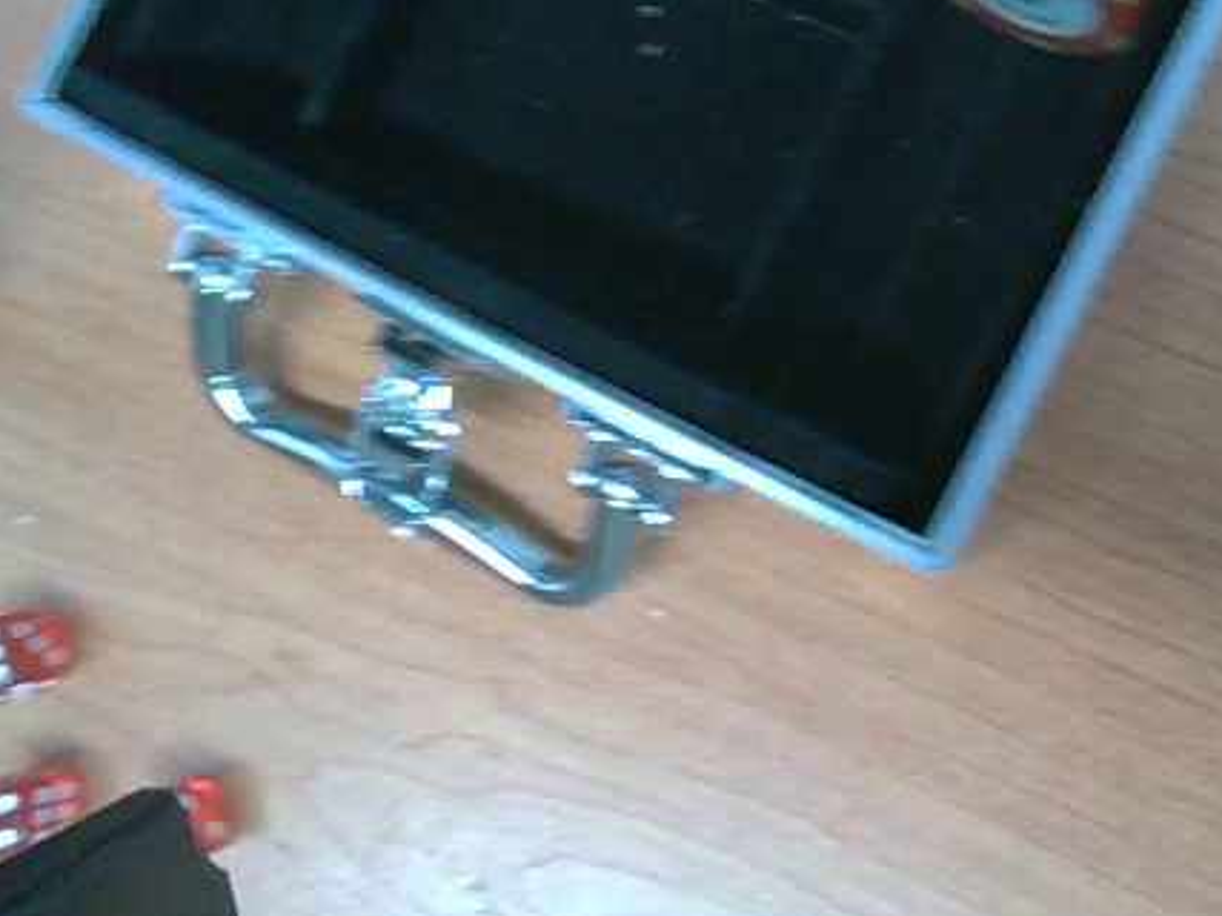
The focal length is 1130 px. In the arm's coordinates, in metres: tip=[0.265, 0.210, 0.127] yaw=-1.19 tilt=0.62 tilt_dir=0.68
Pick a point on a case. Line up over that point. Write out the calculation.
Case: pixel (585, 61)
Spot straight below the gripper: (873, 719)
Gap right in the picture ≈ -0.058 m
Gap up in the picture ≈ 0.131 m
Picture right, in the arm's axes = (cos(yaw), sin(yaw)) = (cos(-1.19), sin(-1.19)) = (0.372, -0.928)
Picture up, in the arm's axes = (-sin(yaw), cos(yaw)) = (0.928, 0.372)
Move = gap right · picture right + gap up · picture up = -0.058 · (0.372, -0.928) + 0.131 · (0.928, 0.372) = (0.100, 0.103) m
New position = tip + move = (0.265, 0.210) + (0.100, 0.103) = (0.365, 0.313) m
Distance to move = √(0.100² + 0.103²) = 0.144 m
Lined up before the move (within 0.02 m)? 0.144 ≥ 0.02, so no
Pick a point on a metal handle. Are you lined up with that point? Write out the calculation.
Metal handle: pixel (393, 462)
Spot straight below the gripper: (873, 719)
Gap right in the picture ≈ -0.091 m
Gap up in the picture ≈ 0.047 m
Picture right, in the arm's axes = (cos(yaw), sin(yaw)) = (cos(-1.19), sin(-1.19)) = (0.372, -0.928)
Picture up, in the arm's axes = (-sin(yaw), cos(yaw)) = (0.928, 0.372)
Move = gap right · picture right + gap up · picture up = -0.091 · (0.372, -0.928) + 0.047 · (0.928, 0.372) = (0.010, 0.102) m
New position = tip + move = (0.265, 0.210) + (0.010, 0.102) = (0.275, 0.312) m
Distance to move = √(0.010² + 0.102²) = 0.102 m
Lined up (within 0.02 m)? 0.102 ≥ 0.02, so no
